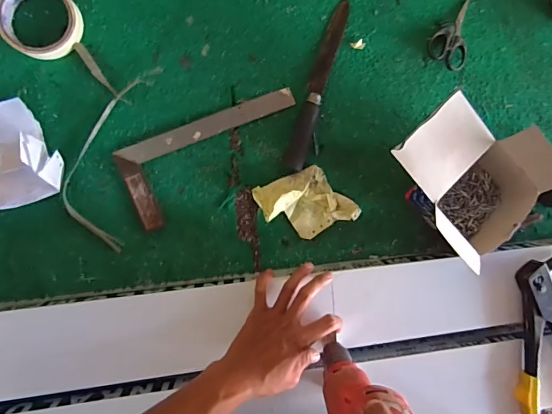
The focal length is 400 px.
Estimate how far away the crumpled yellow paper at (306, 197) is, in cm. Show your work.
Opposite edges: (252, 190), (361, 212)
True size ≈ 15.0 cm
Apparent size = √((361 − 252)² + (212 − 190)²) = 111 px
Distance from the camera = focal length × true size / apparent size = 400 × 15.0 / 111 = 54.1 cm
